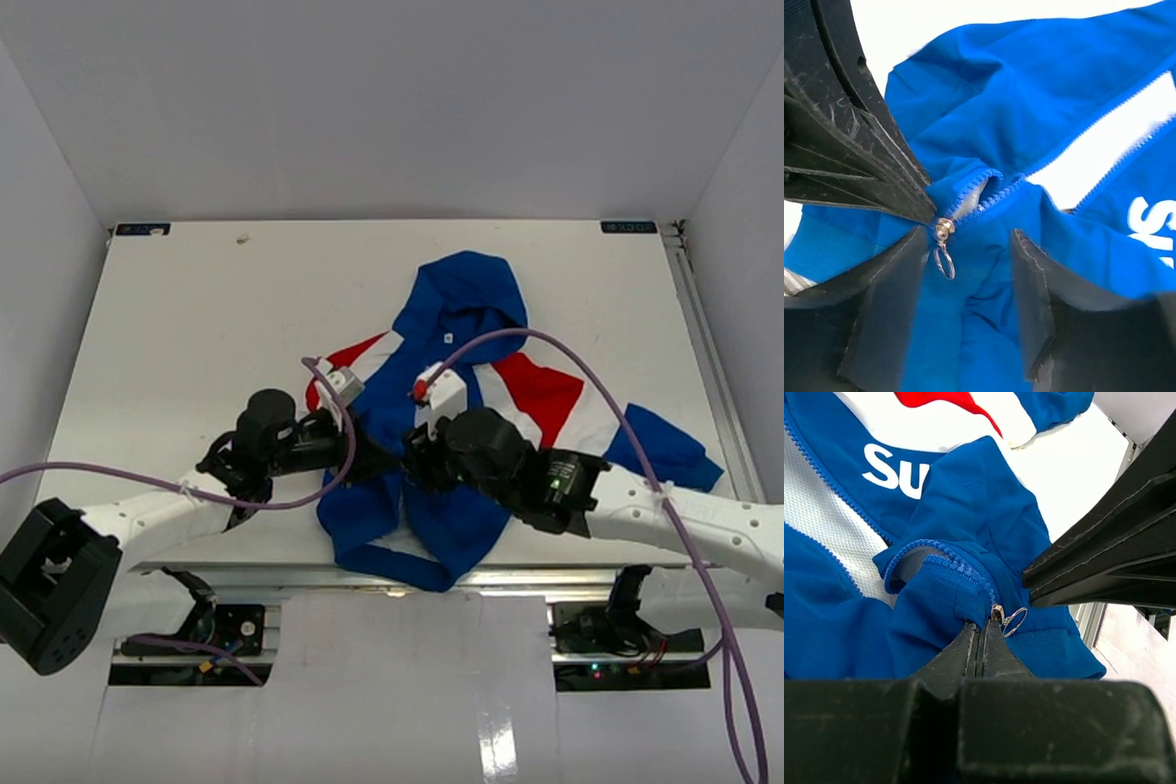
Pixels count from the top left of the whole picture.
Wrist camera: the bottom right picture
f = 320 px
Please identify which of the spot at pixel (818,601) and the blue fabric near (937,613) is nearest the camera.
Going with the blue fabric near (937,613).
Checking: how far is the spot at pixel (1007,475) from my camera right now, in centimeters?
29.8cm or so.
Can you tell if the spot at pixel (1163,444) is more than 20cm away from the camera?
No.
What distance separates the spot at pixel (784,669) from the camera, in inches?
Roughly 5.9in from the viewpoint.
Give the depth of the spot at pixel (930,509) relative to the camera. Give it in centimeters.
Its depth is about 23.5cm.
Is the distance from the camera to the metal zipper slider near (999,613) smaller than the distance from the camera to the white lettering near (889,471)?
Yes.
